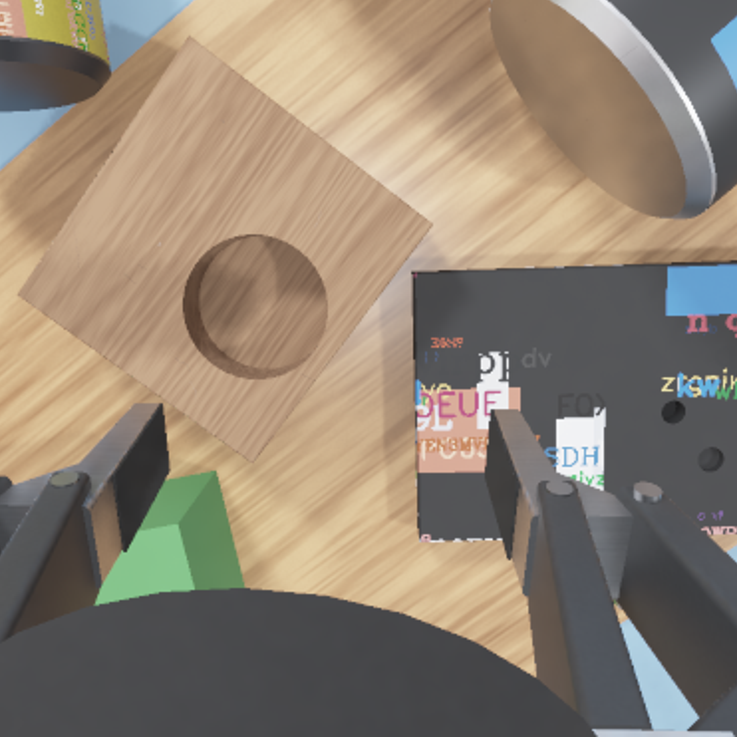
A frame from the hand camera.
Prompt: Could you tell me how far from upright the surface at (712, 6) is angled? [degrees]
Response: 89°

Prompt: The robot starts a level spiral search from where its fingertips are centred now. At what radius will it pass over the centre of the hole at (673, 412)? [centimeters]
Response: 11 cm

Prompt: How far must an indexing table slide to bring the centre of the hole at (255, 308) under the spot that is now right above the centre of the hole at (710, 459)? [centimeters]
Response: 16 cm

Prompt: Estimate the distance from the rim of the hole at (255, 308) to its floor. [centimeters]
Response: 2 cm

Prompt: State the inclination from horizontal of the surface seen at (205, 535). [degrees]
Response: 90°

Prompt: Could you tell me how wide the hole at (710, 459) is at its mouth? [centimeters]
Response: 1 cm

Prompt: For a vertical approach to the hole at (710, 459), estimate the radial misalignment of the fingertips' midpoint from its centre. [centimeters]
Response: 13 cm

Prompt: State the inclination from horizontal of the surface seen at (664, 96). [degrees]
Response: 47°

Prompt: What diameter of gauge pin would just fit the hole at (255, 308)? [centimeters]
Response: 4 cm

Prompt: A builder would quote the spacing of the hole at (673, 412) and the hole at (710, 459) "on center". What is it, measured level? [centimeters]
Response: 2 cm

